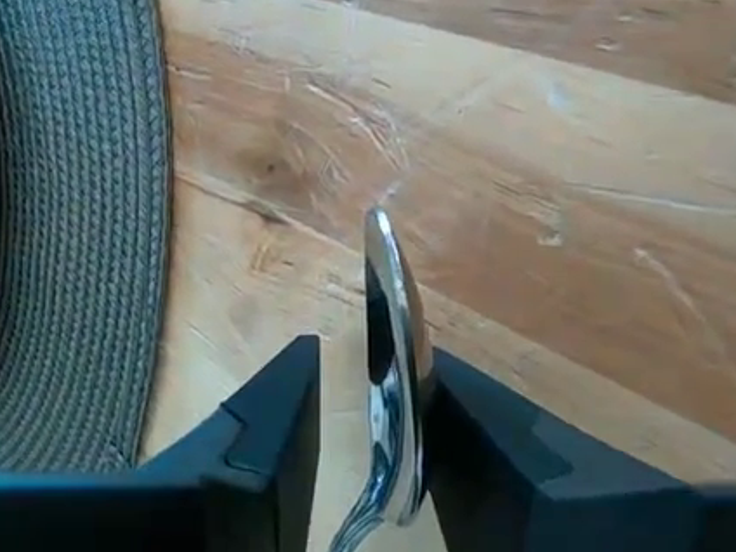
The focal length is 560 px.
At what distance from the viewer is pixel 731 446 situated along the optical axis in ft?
0.279

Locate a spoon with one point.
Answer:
(382,342)

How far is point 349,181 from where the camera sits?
0.352 feet

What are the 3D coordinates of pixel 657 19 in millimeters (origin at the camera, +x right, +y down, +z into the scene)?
(40, -35, 80)

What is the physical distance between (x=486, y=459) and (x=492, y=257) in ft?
0.116

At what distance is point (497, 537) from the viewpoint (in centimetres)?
7.1

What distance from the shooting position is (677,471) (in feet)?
0.292

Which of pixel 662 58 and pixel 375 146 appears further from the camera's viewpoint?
pixel 375 146

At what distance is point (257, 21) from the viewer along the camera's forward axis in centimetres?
11.1

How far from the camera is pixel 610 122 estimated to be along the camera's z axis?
0.277ft

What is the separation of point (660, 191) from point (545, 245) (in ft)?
0.057

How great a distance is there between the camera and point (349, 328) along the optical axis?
0.370 feet

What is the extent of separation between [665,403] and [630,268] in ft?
0.068

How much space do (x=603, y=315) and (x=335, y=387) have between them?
0.176 feet

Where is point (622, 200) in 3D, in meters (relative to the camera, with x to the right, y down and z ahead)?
(0.037, -0.011, 0.085)

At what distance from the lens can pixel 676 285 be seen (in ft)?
0.275

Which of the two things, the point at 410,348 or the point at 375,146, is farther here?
the point at 375,146
